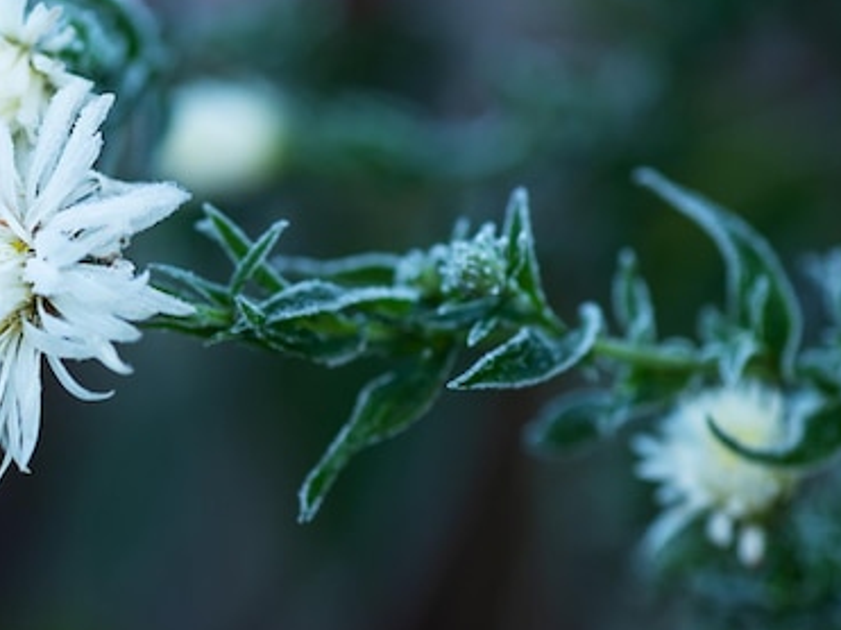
Measure the width of the green leaf @ (744, 273) from the image. Measure in centimetres.
=> 0.4 cm
Give me the depth of the green leaf @ (744, 273). Measure in centimetres.
=> 23.2 cm
